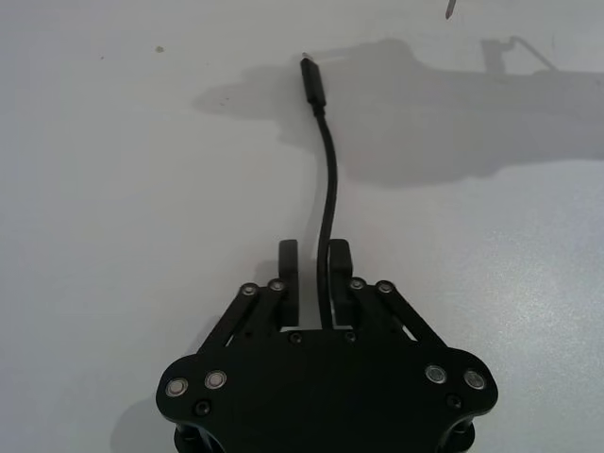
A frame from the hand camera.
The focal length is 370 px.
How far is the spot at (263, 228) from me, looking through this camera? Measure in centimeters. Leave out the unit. 19.9
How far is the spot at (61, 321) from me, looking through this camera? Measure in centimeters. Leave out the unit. 18.4
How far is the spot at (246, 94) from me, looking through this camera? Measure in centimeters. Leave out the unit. 23.3
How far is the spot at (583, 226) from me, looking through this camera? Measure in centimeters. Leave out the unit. 19.7
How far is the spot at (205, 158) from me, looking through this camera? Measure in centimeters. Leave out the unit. 21.7
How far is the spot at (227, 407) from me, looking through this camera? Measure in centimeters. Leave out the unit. 9.6
